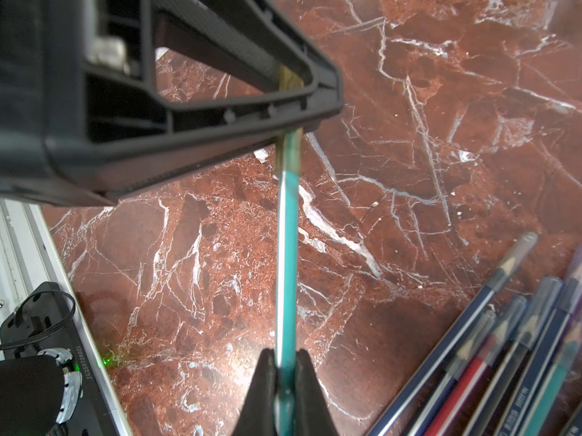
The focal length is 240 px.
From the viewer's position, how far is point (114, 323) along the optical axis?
0.23 metres

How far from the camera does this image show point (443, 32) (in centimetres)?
24.5

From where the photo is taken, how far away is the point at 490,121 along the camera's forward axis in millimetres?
208

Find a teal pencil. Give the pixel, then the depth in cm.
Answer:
[287, 246], 8.7 cm

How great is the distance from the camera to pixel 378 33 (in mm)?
263

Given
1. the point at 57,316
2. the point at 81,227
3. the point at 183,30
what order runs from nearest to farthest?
the point at 183,30 → the point at 57,316 → the point at 81,227

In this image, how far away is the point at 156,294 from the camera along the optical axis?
0.23 metres

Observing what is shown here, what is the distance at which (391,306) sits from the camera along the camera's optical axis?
0.599ft

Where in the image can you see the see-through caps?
(525,242)

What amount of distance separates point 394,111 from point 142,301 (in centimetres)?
29.0

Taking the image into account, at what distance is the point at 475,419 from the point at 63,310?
0.35 meters

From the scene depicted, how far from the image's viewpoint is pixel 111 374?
8.41 inches

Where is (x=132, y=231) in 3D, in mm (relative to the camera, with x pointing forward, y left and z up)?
(256, 170, -13)

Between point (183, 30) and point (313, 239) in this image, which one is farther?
point (313, 239)

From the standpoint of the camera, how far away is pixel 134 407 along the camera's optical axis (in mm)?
200

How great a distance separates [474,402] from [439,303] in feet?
0.18

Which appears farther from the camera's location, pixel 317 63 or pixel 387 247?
pixel 387 247

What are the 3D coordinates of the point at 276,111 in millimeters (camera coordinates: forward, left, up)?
(70, 4, 28)
